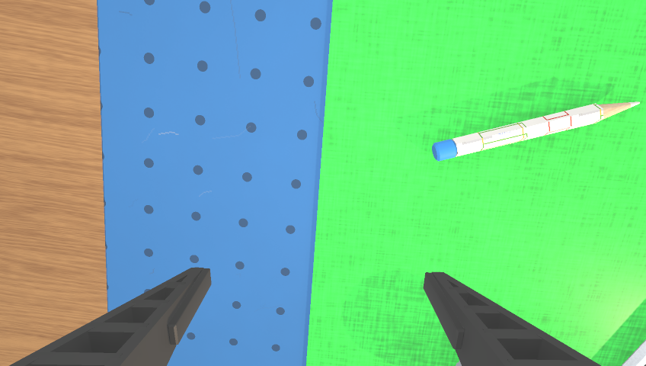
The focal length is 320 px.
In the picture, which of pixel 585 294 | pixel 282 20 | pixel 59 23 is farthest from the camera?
pixel 59 23

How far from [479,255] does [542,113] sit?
8.2cm

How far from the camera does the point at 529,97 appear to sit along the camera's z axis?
0.526ft

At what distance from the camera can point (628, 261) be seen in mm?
181

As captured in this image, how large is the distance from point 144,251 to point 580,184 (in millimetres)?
247

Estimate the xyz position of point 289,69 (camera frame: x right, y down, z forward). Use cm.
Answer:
(-1.7, -5.8, 16.1)

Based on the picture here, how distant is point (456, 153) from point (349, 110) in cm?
5.8

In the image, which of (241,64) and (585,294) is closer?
(241,64)

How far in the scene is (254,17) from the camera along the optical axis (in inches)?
6.13

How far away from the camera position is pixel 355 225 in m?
0.180

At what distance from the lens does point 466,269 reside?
0.185 metres

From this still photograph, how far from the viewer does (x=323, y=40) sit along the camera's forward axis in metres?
0.157

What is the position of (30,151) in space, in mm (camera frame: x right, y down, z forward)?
(-1014, -109, 1103)

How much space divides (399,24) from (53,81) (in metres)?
1.302

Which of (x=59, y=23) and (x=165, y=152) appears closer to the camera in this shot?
(x=165, y=152)

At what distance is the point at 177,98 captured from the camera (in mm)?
166

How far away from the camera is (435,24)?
0.503ft
